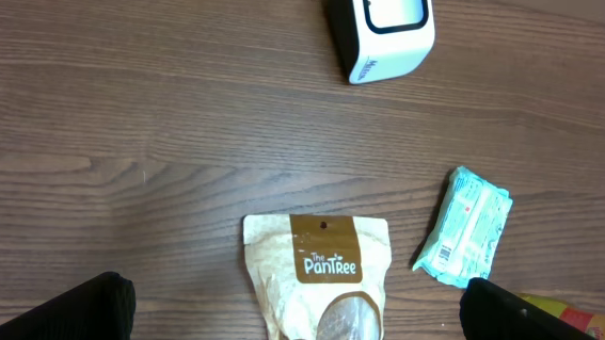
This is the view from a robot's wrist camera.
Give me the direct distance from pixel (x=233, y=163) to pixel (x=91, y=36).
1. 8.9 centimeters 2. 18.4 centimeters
2
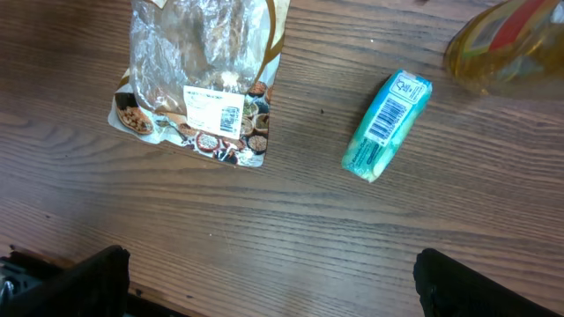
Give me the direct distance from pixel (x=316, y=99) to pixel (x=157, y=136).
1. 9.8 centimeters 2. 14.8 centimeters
2
